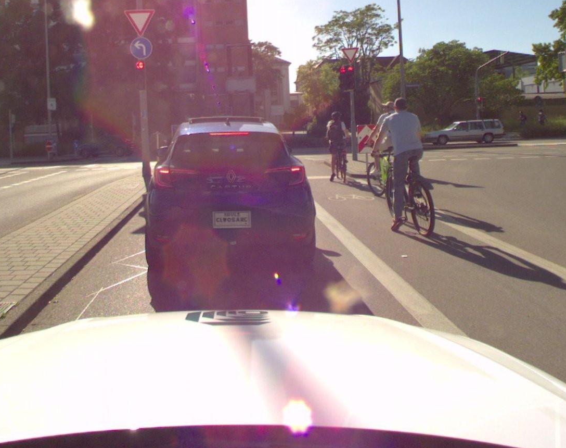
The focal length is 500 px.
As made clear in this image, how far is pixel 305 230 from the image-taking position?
527 cm

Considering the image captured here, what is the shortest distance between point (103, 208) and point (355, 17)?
6650 centimetres

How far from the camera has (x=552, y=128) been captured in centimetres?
3874

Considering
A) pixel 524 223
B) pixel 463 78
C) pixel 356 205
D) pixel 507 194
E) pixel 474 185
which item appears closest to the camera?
pixel 524 223

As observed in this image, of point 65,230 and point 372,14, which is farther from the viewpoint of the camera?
point 372,14

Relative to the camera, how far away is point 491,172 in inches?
553

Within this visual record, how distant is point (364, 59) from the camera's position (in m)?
65.2

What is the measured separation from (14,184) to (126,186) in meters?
5.42

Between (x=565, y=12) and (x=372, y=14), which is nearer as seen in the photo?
(x=565, y=12)

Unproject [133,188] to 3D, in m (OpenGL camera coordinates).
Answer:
(-3.30, 0.75, -10.79)

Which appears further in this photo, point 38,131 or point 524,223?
point 38,131

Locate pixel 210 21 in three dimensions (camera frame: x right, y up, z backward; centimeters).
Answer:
(-1146, 3110, -7434)

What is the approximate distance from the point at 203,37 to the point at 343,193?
71094 mm

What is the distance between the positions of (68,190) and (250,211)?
8.30 metres

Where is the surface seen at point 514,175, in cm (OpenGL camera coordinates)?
(567, 129, -1346)

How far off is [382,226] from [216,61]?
73.3 m

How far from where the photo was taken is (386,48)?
6688 cm

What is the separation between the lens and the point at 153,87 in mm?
50625

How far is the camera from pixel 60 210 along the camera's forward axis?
820 cm

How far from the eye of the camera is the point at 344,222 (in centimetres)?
783

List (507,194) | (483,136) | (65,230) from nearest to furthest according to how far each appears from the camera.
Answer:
(65,230) → (507,194) → (483,136)

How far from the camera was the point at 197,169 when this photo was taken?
16.1ft

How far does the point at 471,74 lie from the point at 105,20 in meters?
36.9
